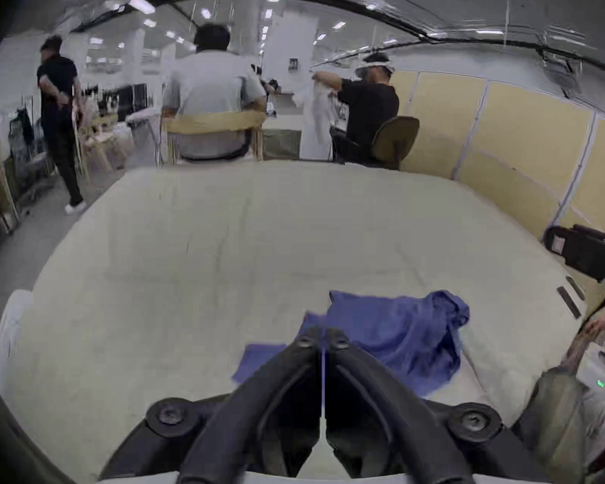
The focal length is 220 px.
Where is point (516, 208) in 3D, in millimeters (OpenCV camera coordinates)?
(1495, -217, 1014)

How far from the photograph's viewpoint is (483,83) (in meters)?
1.050

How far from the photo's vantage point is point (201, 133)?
0.825 m

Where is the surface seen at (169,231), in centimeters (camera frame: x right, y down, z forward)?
(-34.1, -2.3, 49.7)

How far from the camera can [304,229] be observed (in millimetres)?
562

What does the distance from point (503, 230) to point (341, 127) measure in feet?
4.778

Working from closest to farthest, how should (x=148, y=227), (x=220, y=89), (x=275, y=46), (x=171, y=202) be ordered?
(x=148, y=227) → (x=171, y=202) → (x=220, y=89) → (x=275, y=46)

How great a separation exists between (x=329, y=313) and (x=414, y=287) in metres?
0.221

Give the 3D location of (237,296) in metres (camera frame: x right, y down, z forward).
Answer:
(-0.119, 0.099, 0.382)

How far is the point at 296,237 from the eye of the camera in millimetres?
535

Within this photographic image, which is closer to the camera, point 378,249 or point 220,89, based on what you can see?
point 378,249

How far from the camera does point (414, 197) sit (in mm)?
829

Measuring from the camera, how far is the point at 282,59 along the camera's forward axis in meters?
4.533

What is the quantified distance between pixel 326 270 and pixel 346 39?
7957 millimetres

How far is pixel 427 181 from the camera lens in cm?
105.2

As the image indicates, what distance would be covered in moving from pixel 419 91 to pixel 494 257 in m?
2.247

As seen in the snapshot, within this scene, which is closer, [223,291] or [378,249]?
[223,291]

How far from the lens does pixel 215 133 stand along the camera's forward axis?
0.870m

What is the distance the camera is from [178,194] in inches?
25.59

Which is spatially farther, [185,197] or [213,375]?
[185,197]

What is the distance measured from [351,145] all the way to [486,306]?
1.445 metres

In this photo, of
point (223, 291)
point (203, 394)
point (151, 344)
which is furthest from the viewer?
point (223, 291)

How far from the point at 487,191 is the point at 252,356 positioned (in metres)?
1.867
